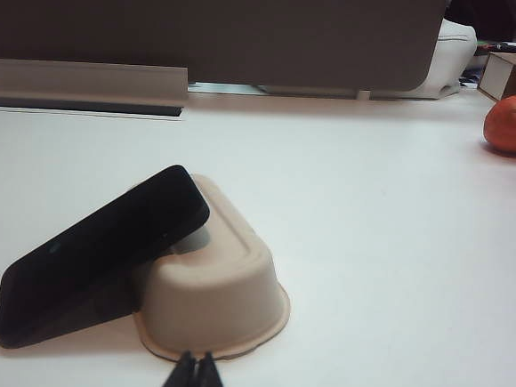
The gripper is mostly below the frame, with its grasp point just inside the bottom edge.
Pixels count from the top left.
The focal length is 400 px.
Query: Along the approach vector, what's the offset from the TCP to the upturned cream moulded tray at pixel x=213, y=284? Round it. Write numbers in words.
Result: Thirteen centimetres
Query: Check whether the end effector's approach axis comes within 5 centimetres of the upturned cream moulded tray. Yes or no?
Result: No
